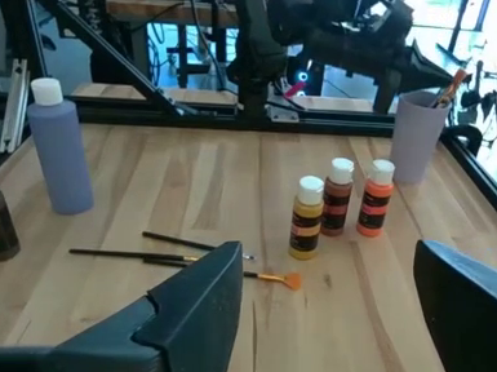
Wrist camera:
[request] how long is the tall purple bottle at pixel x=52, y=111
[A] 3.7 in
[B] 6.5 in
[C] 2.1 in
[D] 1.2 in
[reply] B
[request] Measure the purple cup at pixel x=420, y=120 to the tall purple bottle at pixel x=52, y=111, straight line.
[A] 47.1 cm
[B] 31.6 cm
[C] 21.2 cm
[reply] A
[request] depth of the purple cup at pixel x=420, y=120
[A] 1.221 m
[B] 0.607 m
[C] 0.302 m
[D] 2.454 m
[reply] B
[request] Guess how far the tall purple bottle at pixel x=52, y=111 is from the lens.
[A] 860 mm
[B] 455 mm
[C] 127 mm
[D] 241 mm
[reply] B
